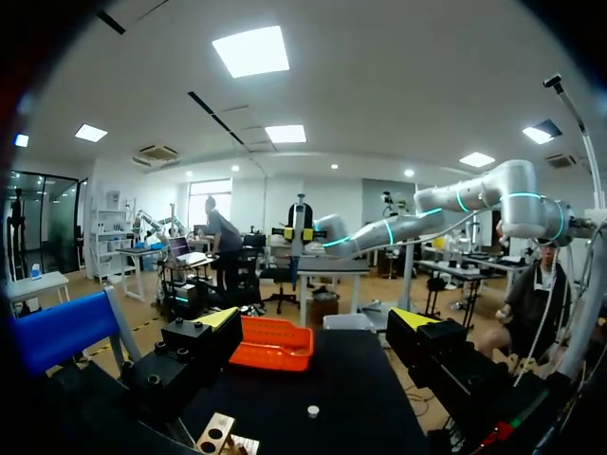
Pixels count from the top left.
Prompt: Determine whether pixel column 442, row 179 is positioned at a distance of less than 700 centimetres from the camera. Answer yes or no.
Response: yes

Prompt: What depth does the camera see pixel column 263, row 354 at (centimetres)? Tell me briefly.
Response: Looking through the camera, pixel column 263, row 354 is about 43 centimetres away.

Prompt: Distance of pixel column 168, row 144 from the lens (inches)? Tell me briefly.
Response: In this image, the depth of pixel column 168, row 144 is roughly 106 inches.

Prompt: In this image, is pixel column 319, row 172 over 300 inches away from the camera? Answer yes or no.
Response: no

